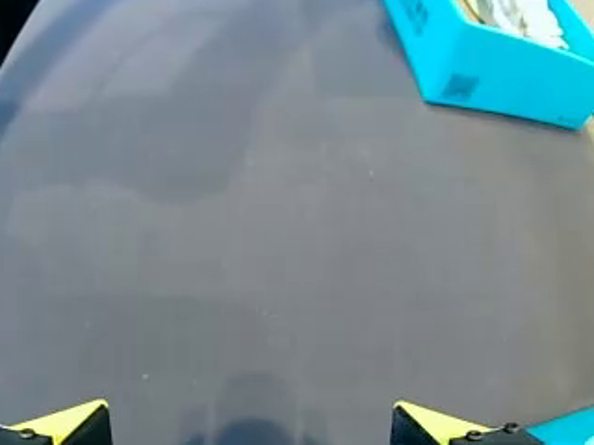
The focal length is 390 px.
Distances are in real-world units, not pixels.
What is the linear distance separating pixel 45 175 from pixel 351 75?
1.337ft

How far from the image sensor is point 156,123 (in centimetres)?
43.5

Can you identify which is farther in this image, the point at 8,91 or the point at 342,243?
the point at 8,91

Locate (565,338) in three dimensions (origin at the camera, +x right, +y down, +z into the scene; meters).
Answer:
(0.321, 0.123, 0.367)

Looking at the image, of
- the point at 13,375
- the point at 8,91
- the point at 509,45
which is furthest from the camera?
the point at 8,91

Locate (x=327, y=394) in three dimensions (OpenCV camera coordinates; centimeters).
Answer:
(3.0, 15.1, 32.3)

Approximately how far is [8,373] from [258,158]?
35.4 centimetres

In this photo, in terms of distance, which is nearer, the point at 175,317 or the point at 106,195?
the point at 175,317

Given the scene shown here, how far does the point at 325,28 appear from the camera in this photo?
54.1cm

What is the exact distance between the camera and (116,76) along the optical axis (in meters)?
0.468

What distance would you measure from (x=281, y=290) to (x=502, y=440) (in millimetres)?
296

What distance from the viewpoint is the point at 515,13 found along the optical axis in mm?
511

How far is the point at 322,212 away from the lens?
40.1cm

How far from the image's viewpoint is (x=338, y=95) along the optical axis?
477 millimetres

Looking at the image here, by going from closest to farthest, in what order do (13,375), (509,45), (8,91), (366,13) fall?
(13,375), (509,45), (8,91), (366,13)

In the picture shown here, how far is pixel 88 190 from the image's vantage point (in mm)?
389

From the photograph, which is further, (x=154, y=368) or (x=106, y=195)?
(x=106, y=195)

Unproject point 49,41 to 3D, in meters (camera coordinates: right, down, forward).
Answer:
(-0.395, -0.318, 0.505)

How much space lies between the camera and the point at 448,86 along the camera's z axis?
0.458m

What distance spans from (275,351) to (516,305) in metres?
0.270

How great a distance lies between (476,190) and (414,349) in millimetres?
210

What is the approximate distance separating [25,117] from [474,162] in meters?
0.595

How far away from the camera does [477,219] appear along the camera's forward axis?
1.372 ft
